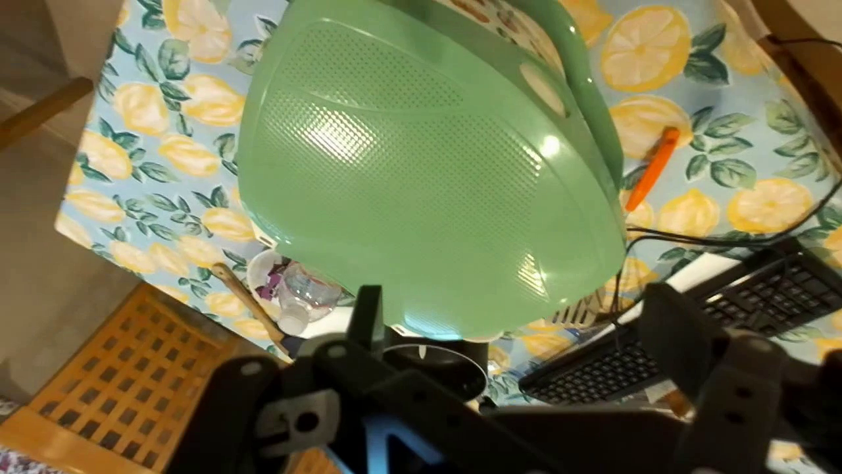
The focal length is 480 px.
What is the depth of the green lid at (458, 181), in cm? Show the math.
True span ≈ 25.8 cm
Edge pixels: (247, 96), (624, 249)
Span in pixels = √((624 − 247)² + (249 − 96)²) = 407 px
Distance from the camera = focal length × true span / span in pixels = 480 × 25.8 / 407 = 30.4 cm
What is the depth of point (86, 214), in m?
0.80
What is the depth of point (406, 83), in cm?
26.8
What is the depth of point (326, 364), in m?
0.11
